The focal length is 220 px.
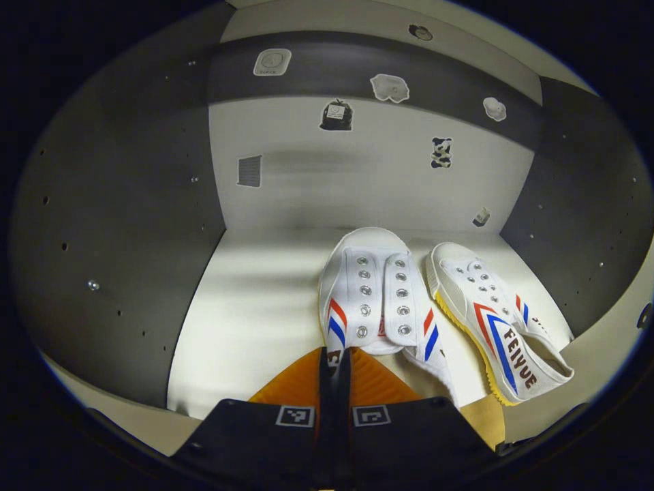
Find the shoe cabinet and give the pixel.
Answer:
(122,225)

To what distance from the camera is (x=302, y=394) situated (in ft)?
0.255

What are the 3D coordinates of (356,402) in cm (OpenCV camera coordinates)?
(1.2, 7.8, 7.1)

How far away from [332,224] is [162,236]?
230mm

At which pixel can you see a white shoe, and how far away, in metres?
(375, 296), 0.162 metres

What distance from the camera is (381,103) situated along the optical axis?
0.201 meters

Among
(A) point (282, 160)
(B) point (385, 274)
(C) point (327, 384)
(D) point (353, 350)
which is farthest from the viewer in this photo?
(A) point (282, 160)

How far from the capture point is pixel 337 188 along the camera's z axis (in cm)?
28.1

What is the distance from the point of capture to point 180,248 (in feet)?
0.580

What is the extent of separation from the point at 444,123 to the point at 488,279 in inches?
8.95

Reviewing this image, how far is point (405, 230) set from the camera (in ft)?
1.093

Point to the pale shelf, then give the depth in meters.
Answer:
[244,306], 0.198 meters

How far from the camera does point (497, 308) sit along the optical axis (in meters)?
0.144

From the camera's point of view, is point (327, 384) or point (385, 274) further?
point (385, 274)

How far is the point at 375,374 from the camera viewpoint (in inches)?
3.77

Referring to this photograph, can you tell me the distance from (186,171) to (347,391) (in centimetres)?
24.0

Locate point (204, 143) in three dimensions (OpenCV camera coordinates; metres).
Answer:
(-0.144, -0.135, 0.198)

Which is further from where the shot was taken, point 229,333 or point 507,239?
point 507,239

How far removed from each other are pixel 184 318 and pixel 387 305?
0.192m

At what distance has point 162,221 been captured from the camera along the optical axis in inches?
5.71
